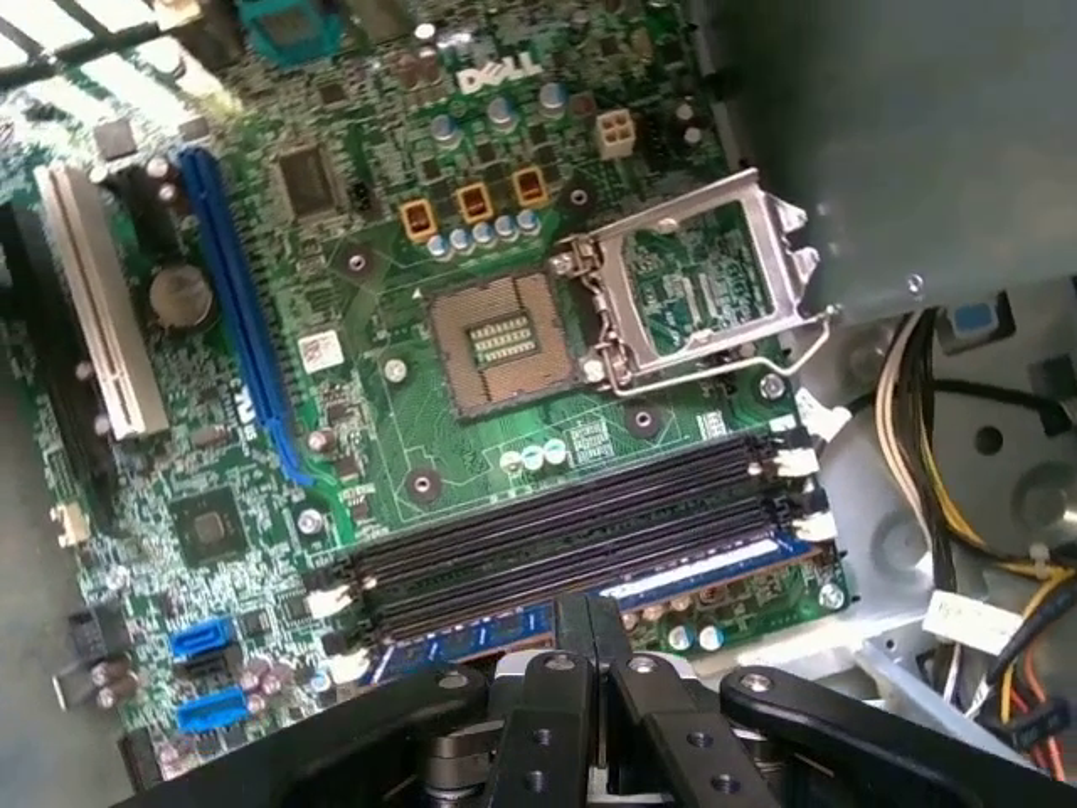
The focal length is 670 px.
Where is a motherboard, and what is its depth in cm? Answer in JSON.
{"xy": [397, 324], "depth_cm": 21.7}
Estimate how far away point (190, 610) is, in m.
0.220
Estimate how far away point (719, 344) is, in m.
0.198
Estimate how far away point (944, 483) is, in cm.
22.8
